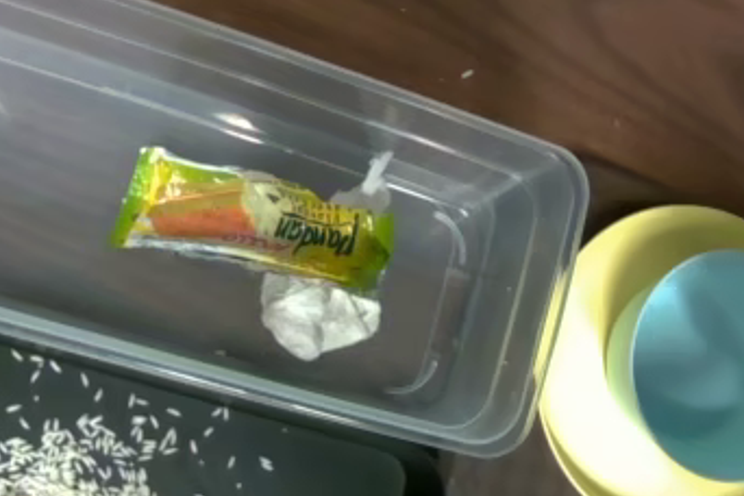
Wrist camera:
Suppose a robot drags the snack wrapper a little to the left. Relative to the image, is that away from the centre or toward the centre?
away from the centre

To move the snack wrapper closer to the middle of the picture, which way would it have to go, left or right?
right

Reading the image from its top edge downward, does the snack wrapper come after the white tissue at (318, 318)?
no

